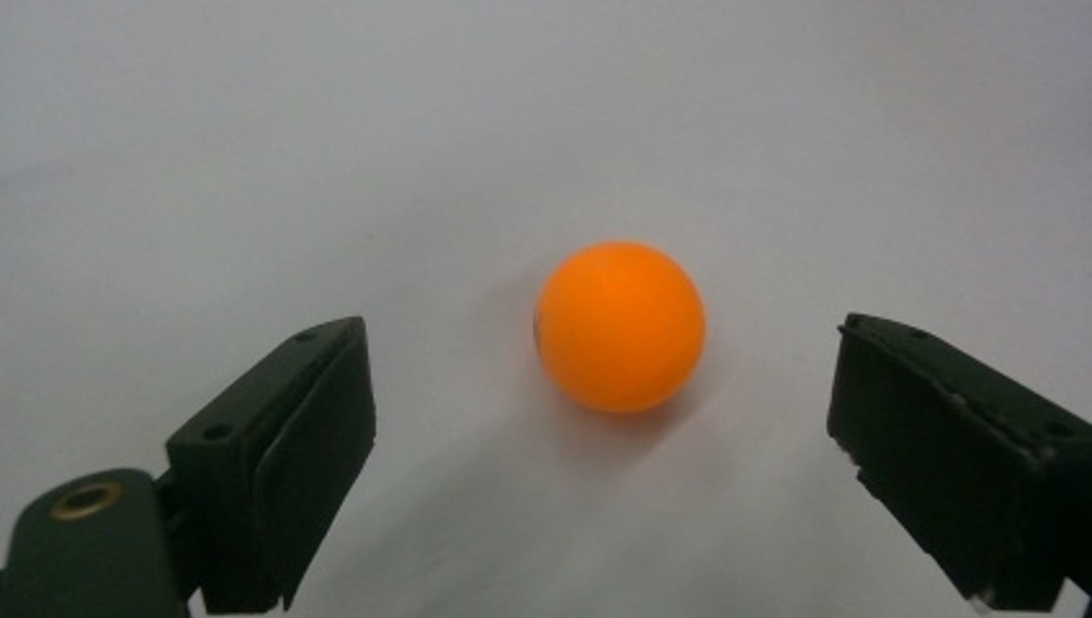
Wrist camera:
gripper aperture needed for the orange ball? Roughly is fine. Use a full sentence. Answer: The orange ball is approximately 4cm in width.
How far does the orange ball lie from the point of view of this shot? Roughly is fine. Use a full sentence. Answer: Judging by eye, the orange ball is 12cm from the camera.
